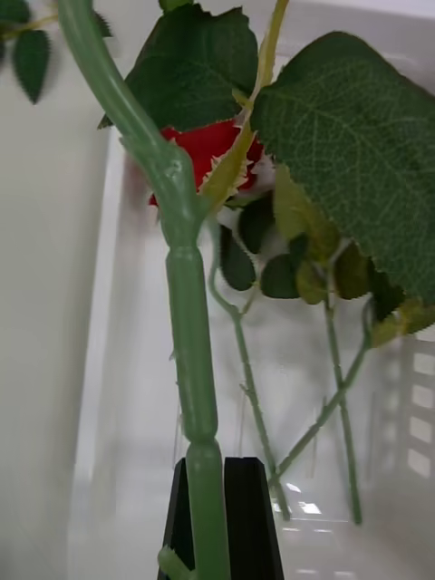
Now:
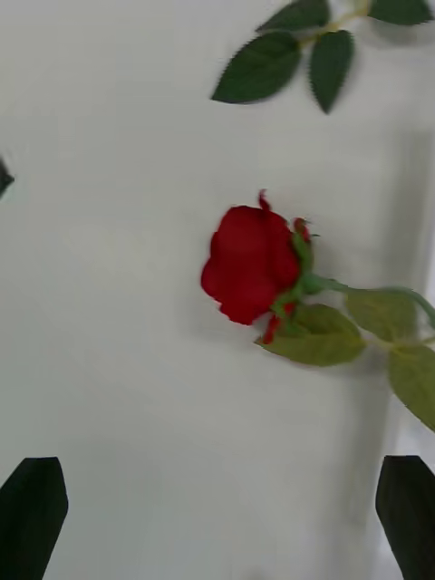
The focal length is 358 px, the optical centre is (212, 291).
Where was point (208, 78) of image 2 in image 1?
out of view
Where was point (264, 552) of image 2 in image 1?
out of view
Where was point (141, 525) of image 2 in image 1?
out of view
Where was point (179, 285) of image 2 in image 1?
out of view
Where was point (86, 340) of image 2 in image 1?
out of view
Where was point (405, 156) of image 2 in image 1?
[101, 144]
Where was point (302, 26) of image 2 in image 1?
[4, 20]
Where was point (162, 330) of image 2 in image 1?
out of view
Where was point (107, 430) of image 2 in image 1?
out of view
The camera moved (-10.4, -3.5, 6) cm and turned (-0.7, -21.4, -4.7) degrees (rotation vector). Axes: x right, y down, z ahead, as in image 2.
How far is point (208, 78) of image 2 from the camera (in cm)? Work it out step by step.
Match in image 1: out of view, so can't triangulate
Depth by eye: about 29.9 cm
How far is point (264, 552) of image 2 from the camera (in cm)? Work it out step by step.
Match in image 1: out of view, so can't triangulate
Depth by eye: about 26.4 cm
